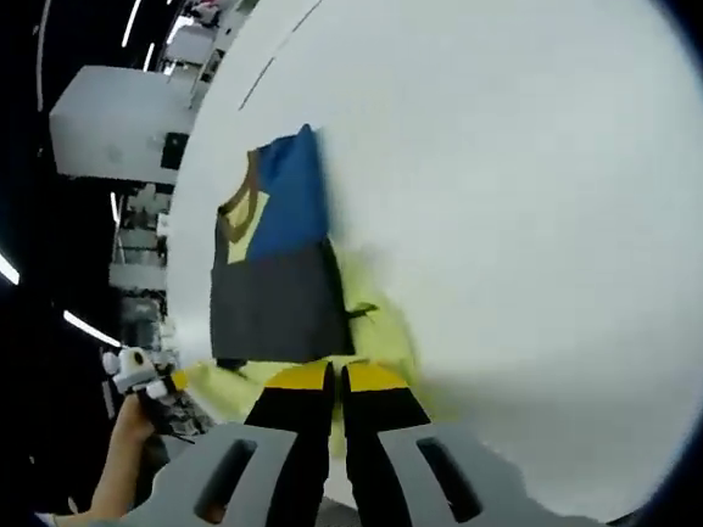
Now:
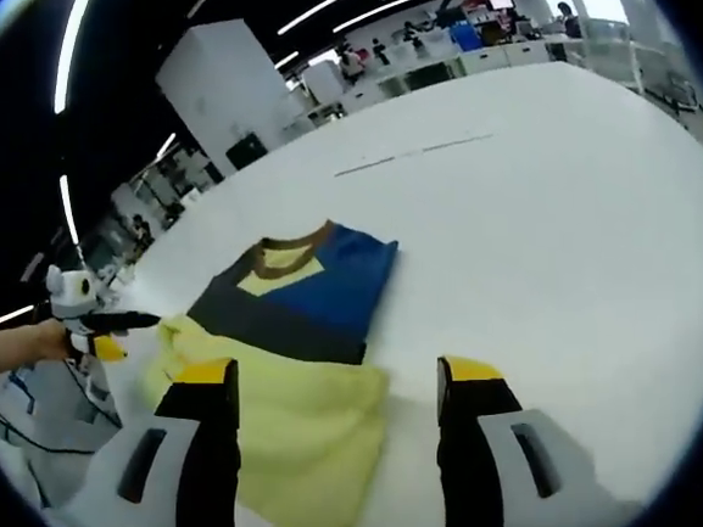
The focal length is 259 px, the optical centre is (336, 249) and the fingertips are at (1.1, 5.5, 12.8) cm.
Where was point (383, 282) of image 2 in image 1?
[317, 171]
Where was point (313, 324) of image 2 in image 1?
[287, 249]
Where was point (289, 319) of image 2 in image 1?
[273, 260]
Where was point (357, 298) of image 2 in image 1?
[303, 199]
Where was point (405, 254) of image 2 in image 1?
[321, 131]
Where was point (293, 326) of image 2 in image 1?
[276, 264]
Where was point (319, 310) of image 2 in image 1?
[286, 233]
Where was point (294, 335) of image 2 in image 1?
[282, 271]
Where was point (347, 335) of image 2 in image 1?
[314, 240]
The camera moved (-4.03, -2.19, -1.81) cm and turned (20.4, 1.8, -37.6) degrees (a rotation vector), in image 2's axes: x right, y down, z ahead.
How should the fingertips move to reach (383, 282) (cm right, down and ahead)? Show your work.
In image 1: (317, 171)
Lens distortion: small
With the camera's turn undone = (317, 171) rotated by (-20.4, -1.8, 37.6) degrees = (331, 261)
Disparity in x = 331 - 383 = -52 px
Pixels from centre = 331 - 336 = -5 px
Depth = (focal length × move right - pixels from centre × move ahead) / disparity = (259 × (-4.03) - (-5) × (-1.81)) / (-52) = (-1043.77 - 9.05) / (-52) = -1052.82 / (-52) = 20.2 cm
Right of the camera = (x - centre x) × depth / focal length = (383 - 336) × 20.2 / 259 = 3.7 cm
Down from the camera = (y - centre y) × depth / focal length = (282 - 249) × 20.2 / 259 = 2.6 cm
From the fingertips = (right, down, depth) - fingertips = (3.7, 2.6, 20.2) - (1.1, 5.5, 12.8) = (2.6, -2.9, 7.4) cm
If I closed now, would that point be between the fingertips? no
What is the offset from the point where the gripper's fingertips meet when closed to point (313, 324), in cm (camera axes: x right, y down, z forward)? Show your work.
In image 1: (287, 249)
Lens distortion: small
With the camera's turn undone = (287, 249) rotated by (-20.4, -1.8, 37.6) degrees = (257, 303)
Disparity in x = 257 - 313 = -56 px
Pixels from centre = 257 - 336 = -79 px
Depth = (focal length × move right - pixels from centre × move ahead) / disparity = (259 × (-4.03) - (-79) × (-1.81)) / (-56) = (-1043.77 - 142.99) / (-56) = -1186.76 / (-56) = 21.2 cm
Right of the camera ≈ -1.9 cm
Down from the camera ≈ 6.3 cm
From the fingertips = (right, down, depth) - fingertips = (-1.9, 6.3, 21.2) - (1.1, 5.5, 12.8) = (-3.0, 0.8, 8.4) cm
If I closed now, would that point be between the fingertips? no
